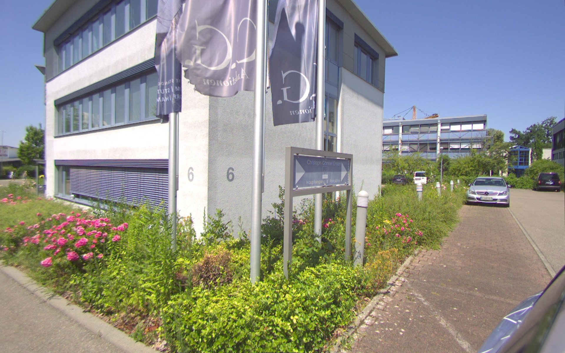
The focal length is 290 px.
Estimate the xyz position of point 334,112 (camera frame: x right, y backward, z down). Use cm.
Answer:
(264, -1385, -276)

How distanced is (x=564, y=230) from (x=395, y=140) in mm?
46528

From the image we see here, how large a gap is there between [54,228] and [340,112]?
11.9 meters

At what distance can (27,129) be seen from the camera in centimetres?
5128

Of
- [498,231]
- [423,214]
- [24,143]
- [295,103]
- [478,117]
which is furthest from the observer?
[24,143]

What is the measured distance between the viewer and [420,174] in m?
33.8

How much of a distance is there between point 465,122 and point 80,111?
50.2 metres

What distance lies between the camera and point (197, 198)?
811cm

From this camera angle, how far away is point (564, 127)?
44.2m

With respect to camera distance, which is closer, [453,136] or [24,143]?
[453,136]

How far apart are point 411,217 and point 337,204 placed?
165cm

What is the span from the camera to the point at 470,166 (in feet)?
119

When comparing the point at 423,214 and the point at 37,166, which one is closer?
the point at 423,214

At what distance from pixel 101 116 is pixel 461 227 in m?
14.0

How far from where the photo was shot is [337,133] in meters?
13.7

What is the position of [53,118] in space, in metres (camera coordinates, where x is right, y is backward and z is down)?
(-12.61, -16.40, -2.97)

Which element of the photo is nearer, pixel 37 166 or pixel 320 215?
pixel 320 215

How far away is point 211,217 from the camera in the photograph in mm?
5571

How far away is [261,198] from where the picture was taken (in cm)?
316

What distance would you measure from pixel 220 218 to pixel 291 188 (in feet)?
18.6

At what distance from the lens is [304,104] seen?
180 inches

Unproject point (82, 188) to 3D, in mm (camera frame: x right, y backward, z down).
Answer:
(-9390, -13983, 703)

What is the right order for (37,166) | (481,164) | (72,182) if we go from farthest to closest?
(481,164)
(37,166)
(72,182)
